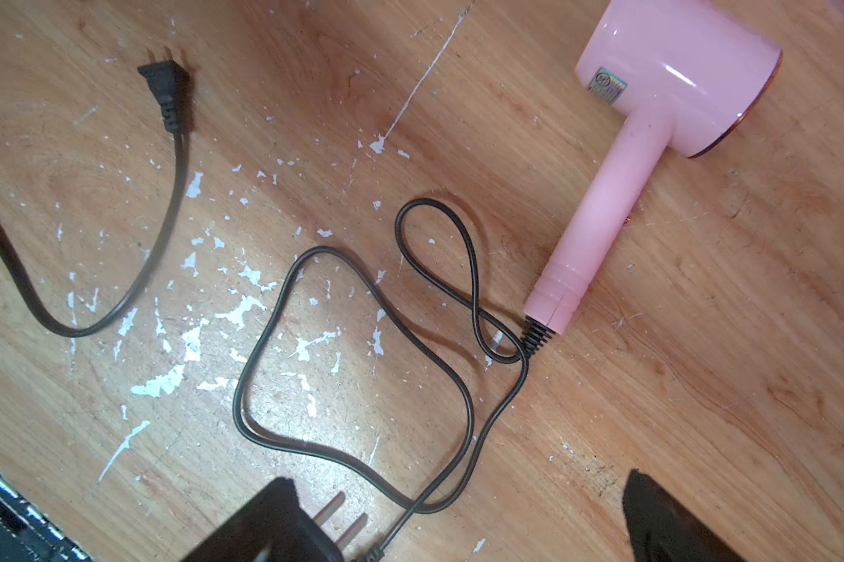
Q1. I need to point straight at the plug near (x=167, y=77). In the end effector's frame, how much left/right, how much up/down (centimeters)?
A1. left: 21.8 / up: 11.1

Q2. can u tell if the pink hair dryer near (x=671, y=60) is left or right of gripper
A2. right

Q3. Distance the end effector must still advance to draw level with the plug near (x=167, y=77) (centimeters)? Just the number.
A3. 22.7

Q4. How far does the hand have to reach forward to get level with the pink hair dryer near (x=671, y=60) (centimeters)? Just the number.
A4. 20.4

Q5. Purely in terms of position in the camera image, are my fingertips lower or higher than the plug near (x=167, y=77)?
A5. lower

